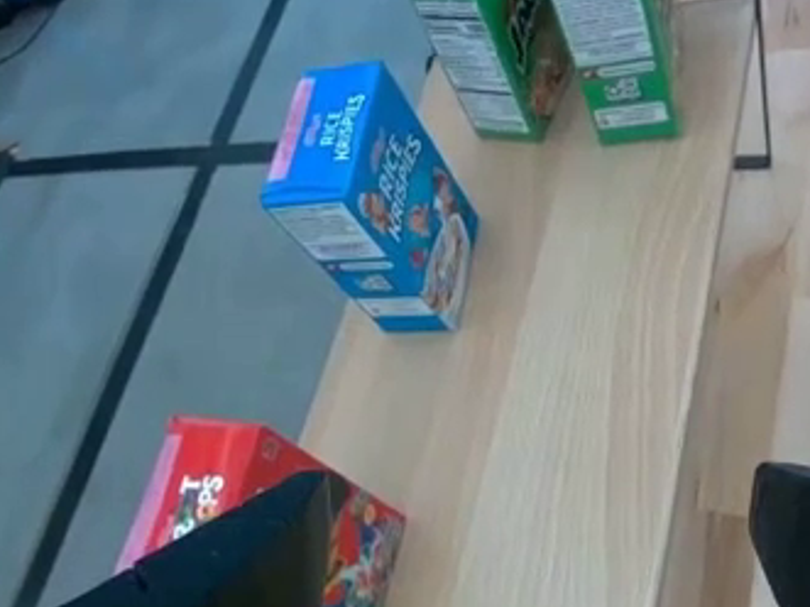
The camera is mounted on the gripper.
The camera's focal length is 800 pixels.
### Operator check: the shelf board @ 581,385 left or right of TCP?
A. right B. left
A.

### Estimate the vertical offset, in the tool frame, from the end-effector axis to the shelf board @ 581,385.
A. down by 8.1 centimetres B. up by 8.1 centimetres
A.

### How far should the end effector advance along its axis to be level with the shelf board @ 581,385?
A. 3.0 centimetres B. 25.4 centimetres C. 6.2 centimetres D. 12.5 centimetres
B.

